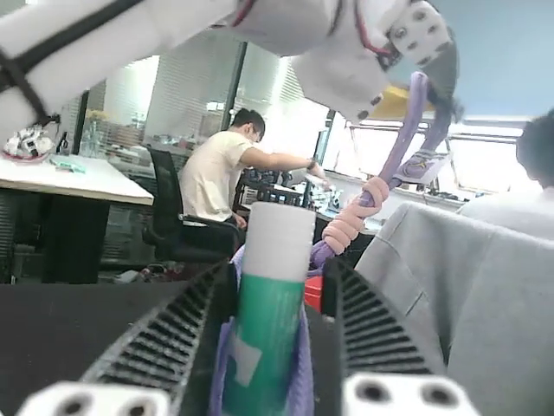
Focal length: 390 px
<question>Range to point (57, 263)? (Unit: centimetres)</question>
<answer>The depth is 149.6 cm.</answer>
